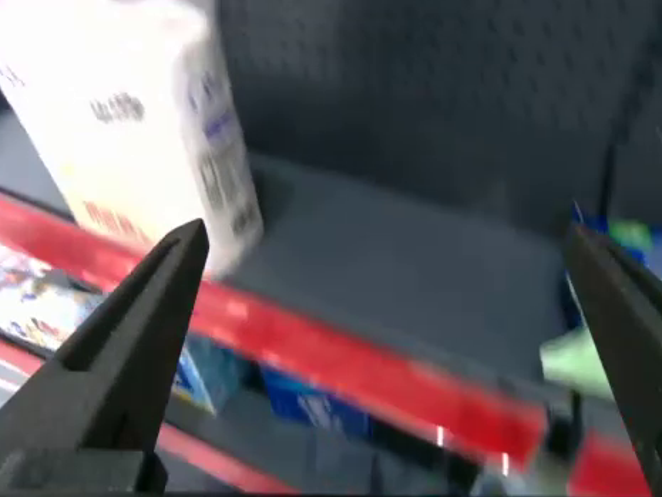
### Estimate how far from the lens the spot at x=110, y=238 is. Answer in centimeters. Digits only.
34.4

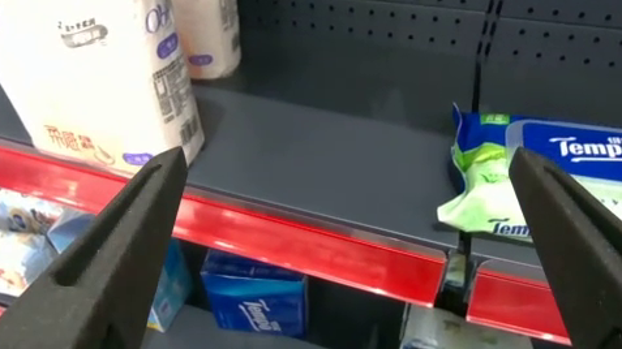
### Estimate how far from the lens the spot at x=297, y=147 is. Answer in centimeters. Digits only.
38.0

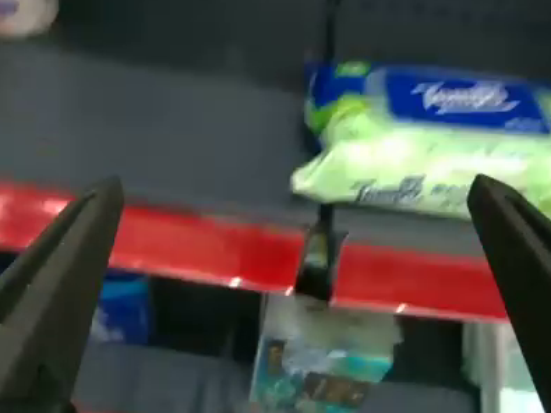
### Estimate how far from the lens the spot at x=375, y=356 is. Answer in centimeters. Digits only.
45.5

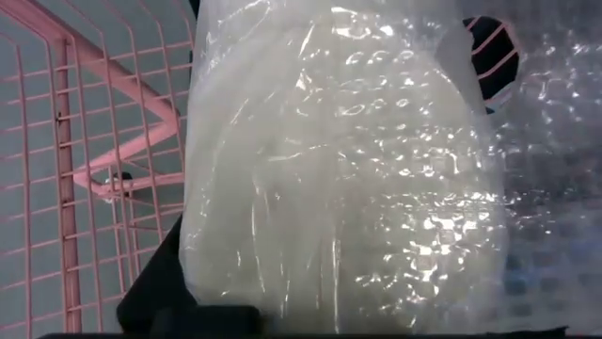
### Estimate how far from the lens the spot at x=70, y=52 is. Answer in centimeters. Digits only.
29.7

